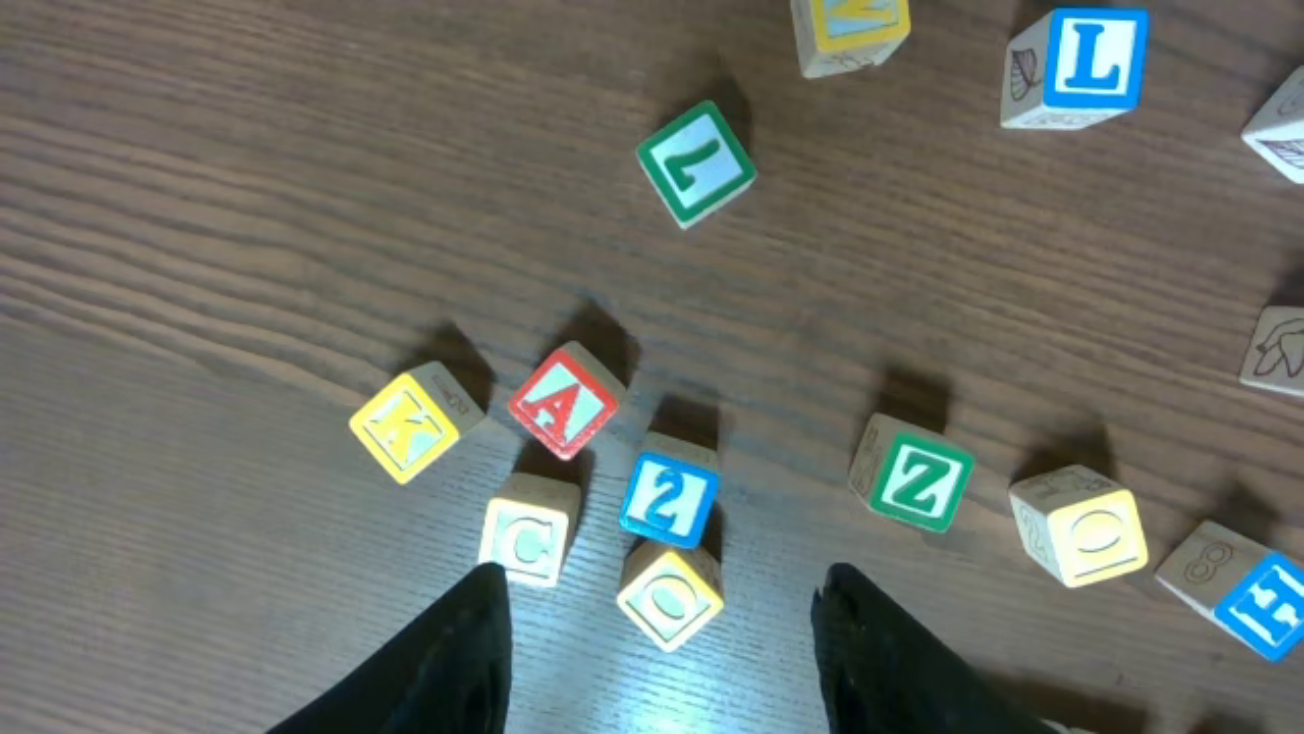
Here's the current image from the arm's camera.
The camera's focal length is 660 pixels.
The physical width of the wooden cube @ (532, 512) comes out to 3.1 cm.
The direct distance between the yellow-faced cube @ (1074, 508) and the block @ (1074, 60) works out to 14.8 cm.
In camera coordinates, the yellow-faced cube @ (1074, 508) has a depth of 22.7 cm.
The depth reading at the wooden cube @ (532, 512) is 23.5 cm.
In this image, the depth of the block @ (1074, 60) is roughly 20.7 cm.
